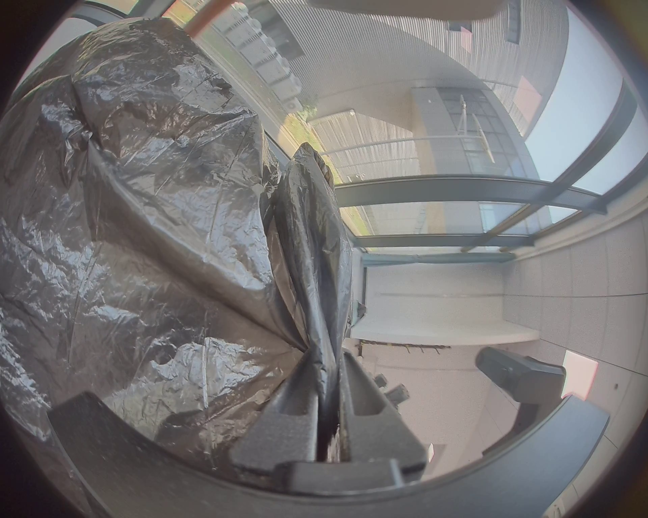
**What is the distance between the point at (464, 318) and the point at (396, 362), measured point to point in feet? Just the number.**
5

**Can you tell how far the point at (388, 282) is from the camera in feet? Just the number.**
9

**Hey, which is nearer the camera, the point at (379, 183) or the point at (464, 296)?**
point at (379, 183)

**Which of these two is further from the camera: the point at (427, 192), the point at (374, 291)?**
point at (374, 291)

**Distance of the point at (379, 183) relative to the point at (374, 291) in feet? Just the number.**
7

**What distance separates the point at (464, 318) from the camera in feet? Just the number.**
7

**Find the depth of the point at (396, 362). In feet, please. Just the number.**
10

